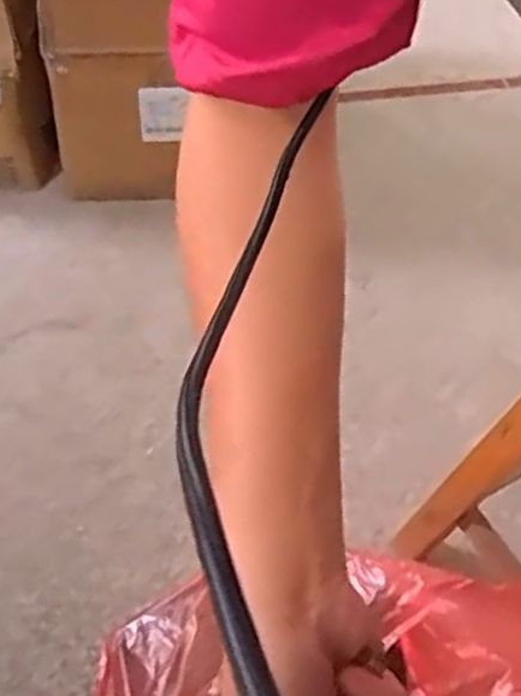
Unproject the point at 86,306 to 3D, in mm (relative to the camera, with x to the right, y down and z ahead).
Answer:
(-267, -67, 1164)

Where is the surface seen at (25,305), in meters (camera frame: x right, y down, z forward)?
(-0.361, -0.069, 1.167)

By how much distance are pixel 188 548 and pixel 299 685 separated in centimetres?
64.6

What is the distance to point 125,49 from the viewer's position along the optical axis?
107.3cm

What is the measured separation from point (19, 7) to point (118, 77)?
0.568 ft

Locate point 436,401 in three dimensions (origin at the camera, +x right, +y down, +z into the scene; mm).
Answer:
(240, 65, 1144)

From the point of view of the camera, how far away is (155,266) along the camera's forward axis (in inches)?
46.84

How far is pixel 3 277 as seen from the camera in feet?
3.91

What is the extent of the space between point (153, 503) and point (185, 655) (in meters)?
0.23

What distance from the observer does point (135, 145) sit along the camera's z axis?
1.20 meters

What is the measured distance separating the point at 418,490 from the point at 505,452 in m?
0.34

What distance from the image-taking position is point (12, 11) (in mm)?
1024

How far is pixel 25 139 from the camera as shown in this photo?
119.7cm

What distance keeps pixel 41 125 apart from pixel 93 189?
13.5 cm

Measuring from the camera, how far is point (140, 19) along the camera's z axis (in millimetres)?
1053

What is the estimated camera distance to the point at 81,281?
119.2cm

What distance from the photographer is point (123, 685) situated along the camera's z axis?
0.84m
